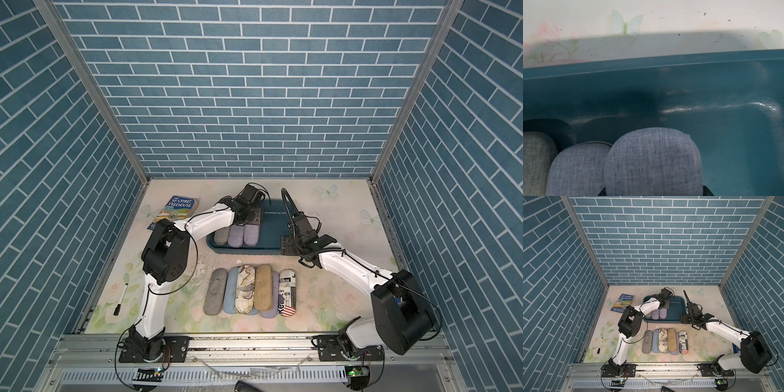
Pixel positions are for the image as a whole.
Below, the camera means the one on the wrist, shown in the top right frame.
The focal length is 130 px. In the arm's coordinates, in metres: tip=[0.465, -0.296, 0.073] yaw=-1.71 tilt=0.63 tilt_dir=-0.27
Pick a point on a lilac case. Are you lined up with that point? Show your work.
Lilac case: pixel (576, 180)
Where the gripper would land, going straight down: (655, 186)
Error right in the image ≈ -0.061 m
Error up in the image ≈ 0.002 m
Image right, in the arm's axes = (cos(yaw), sin(yaw)) = (cos(-1.71), sin(-1.71)) = (-0.139, -0.990)
Image up, in the arm's axes = (-sin(yaw), cos(yaw)) = (0.990, -0.139)
Move = error right × image right + error up × image up = -0.061 × (-0.139, -0.990) + 0.002 × (0.990, -0.139) = (0.010, 0.060) m
New position = tip + move = (0.465, -0.296) + (0.010, 0.060) = (0.475, -0.236) m
Length of the move = √(0.010² + 0.060²) = 0.061 m
Lined up (within 0.02 m)? 0.061 ≥ 0.02, so no
